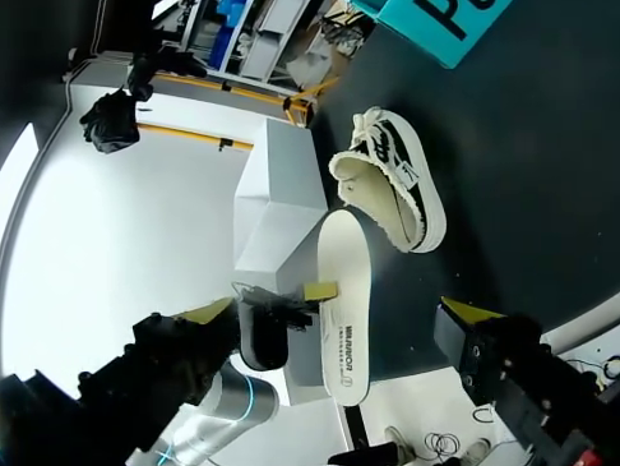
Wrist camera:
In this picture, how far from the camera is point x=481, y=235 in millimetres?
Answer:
about 273 millimeters
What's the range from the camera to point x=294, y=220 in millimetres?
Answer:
about 626 millimeters
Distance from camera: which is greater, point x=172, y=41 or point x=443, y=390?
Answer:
point x=172, y=41
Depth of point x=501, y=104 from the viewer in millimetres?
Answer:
about 241 millimeters
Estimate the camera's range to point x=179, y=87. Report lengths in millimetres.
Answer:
about 1945 millimeters
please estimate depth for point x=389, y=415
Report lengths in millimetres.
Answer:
about 1300 millimeters
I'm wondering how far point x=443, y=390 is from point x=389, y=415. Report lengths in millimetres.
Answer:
about 475 millimeters
